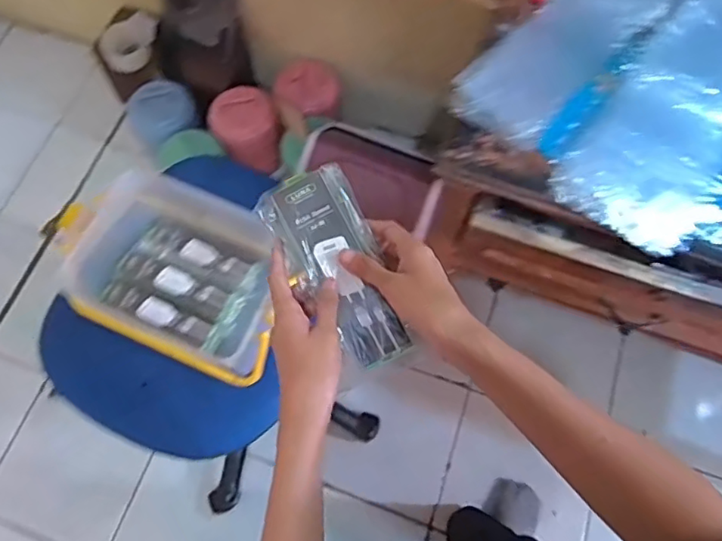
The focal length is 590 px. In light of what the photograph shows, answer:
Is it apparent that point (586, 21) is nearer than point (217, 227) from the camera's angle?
Yes

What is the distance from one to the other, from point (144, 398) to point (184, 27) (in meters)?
0.857

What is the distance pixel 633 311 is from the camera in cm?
66.3

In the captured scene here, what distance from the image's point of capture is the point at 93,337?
2.691ft

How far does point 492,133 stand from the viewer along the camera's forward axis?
0.623 meters

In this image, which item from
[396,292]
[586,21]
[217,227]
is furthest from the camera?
[217,227]

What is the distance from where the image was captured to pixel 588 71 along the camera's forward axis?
0.658 m

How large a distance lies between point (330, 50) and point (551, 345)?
85.1cm

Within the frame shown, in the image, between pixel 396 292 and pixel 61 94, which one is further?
pixel 61 94

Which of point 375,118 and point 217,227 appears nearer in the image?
point 217,227

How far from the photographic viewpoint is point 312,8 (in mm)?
1341

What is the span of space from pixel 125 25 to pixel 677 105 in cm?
117.2

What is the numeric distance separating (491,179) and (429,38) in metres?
0.723

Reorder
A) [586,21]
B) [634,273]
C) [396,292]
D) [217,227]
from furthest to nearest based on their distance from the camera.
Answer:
[217,227], [586,21], [634,273], [396,292]

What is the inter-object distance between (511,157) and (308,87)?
2.848ft

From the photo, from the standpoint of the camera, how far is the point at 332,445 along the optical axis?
3.947 feet

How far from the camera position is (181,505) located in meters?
1.139

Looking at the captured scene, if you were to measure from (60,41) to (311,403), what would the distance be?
1.521 m

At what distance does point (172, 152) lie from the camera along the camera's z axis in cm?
130.3

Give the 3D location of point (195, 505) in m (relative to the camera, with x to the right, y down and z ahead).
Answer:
(-0.323, 0.457, 1.141)

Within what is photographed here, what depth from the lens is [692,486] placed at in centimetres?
37.9

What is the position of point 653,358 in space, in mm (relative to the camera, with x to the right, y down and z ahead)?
(629, 190, 1300)

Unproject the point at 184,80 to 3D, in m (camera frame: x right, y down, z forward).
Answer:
(-0.410, -0.439, 1.353)
